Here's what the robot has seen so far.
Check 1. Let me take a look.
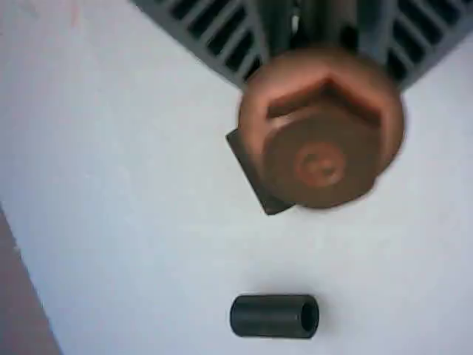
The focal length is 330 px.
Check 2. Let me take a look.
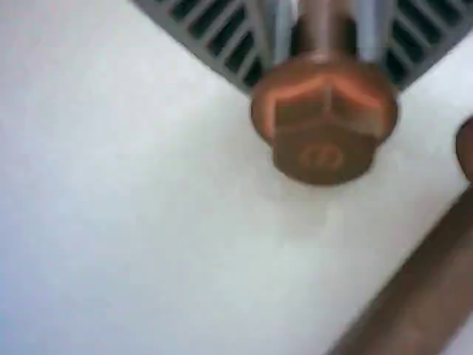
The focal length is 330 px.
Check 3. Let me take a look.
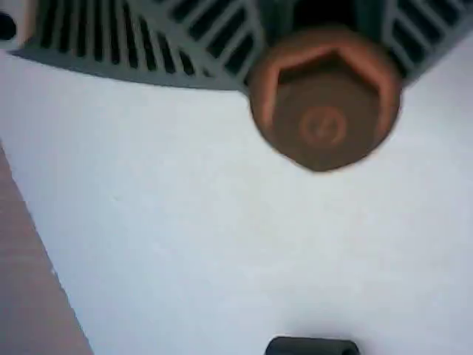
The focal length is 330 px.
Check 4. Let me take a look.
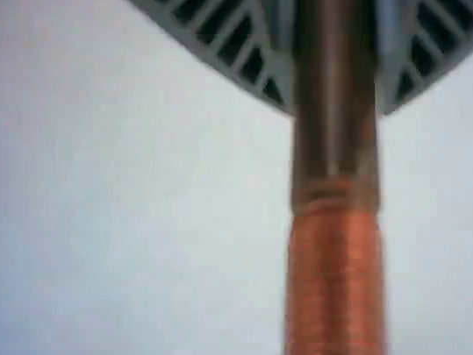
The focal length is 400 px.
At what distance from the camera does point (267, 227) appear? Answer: Approx. 21.2 cm
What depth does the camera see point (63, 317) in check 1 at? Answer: Approx. 19.2 cm
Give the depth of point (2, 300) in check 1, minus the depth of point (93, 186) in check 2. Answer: 3.4 cm
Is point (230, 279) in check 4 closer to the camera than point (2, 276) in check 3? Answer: No
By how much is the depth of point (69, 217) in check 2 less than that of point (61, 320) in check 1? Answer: 3.4 cm
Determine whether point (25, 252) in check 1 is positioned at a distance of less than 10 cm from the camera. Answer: No
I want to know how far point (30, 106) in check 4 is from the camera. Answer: Approx. 18.3 cm
